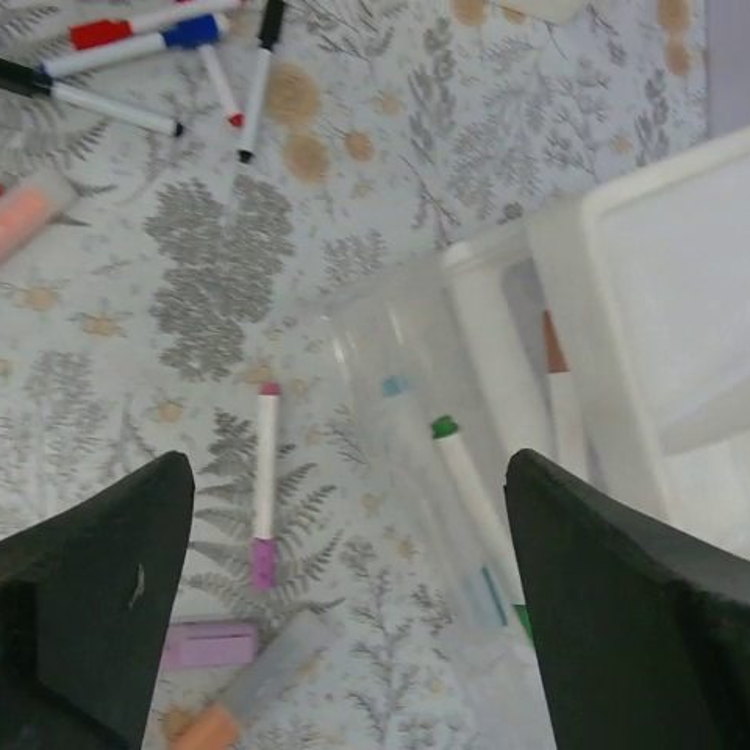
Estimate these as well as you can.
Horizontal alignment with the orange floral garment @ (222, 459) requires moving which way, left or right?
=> not in view
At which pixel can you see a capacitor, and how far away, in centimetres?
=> not in frame
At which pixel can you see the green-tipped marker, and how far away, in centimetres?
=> (472, 477), 29 centimeters
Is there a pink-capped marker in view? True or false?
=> true
